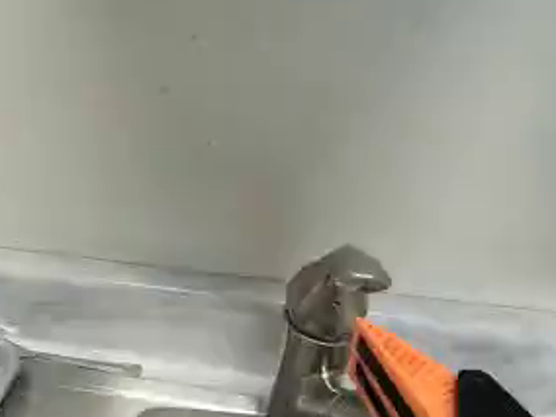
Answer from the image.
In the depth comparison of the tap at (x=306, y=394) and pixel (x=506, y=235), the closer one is the tap at (x=306, y=394).
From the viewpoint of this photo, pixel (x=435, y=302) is 0.437 metres away.
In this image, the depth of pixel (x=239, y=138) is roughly 0.357 metres.
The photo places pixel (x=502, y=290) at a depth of 0.437 metres.
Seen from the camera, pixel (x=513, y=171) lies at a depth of 0.378 metres.
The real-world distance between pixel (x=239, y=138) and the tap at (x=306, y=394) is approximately 0.184 metres.
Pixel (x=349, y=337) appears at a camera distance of 0.294 metres.
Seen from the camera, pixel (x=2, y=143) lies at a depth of 0.349 metres.
